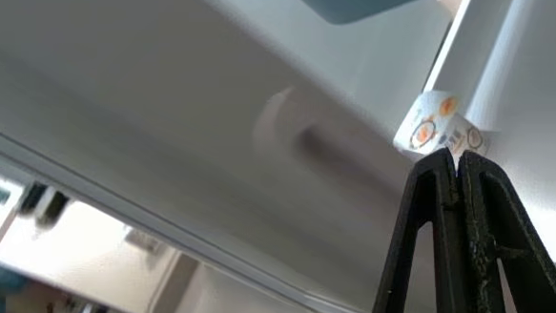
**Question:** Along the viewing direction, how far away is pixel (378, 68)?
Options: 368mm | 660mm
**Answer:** 660mm

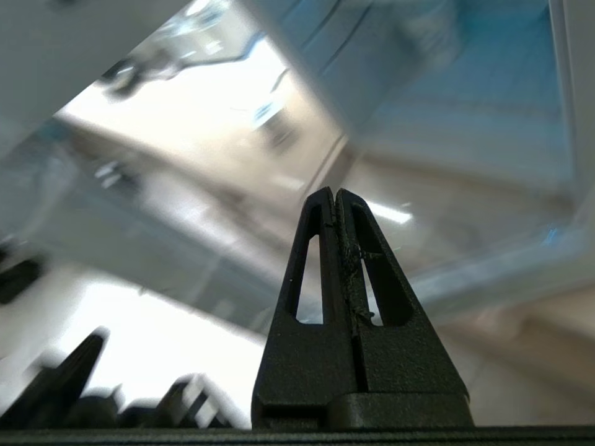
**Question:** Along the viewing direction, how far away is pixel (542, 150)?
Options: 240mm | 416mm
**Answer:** 416mm

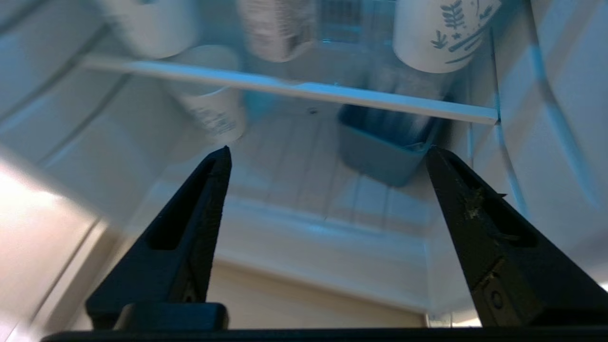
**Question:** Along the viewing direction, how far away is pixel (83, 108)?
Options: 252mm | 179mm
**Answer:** 252mm

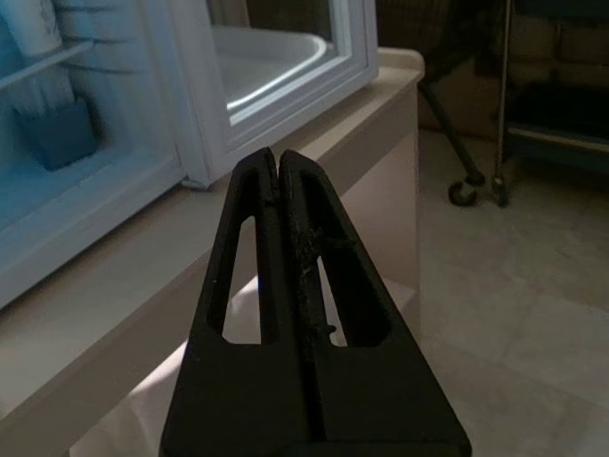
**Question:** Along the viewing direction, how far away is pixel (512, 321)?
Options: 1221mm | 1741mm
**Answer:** 1741mm

